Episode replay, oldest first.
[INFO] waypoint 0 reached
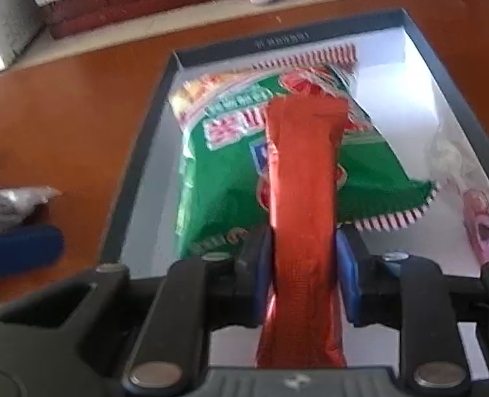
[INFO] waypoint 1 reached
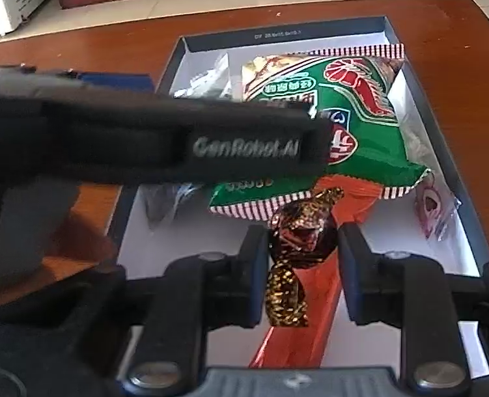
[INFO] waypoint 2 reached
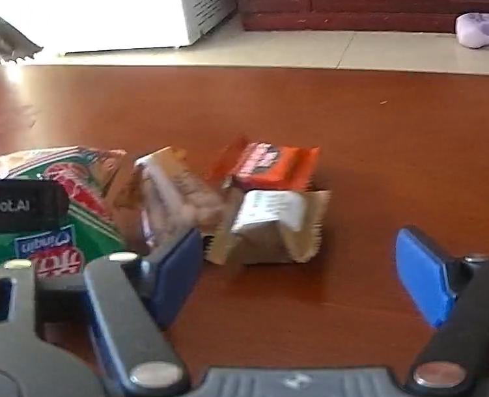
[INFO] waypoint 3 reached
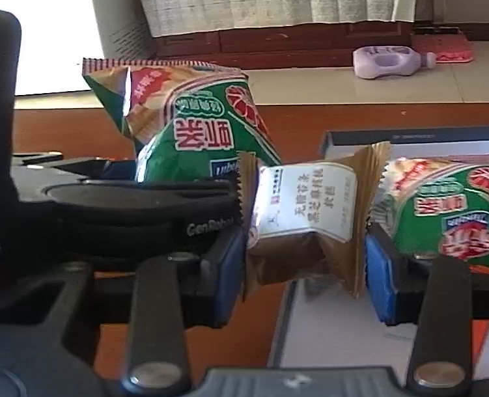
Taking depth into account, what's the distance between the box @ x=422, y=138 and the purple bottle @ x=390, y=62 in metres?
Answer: 1.469
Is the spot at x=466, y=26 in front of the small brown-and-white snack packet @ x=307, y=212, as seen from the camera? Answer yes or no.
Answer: no
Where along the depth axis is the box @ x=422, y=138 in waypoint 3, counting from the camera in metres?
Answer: 0.418
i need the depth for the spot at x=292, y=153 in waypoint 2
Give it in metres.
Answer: 0.324
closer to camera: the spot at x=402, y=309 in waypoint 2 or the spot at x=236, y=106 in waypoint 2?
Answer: spot at x=402, y=309 in waypoint 2
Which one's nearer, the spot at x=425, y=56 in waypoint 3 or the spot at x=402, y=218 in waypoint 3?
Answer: spot at x=402, y=218 in waypoint 3
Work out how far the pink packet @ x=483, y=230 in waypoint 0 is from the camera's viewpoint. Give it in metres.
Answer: 0.185
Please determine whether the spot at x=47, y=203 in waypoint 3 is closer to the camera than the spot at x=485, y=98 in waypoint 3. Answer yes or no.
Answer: yes
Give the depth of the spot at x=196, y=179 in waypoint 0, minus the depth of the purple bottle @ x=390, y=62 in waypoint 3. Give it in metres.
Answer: -1.559
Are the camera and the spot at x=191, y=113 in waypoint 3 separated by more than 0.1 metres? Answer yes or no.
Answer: yes
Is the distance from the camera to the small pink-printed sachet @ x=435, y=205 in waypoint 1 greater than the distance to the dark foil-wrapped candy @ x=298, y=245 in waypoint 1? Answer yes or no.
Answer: yes
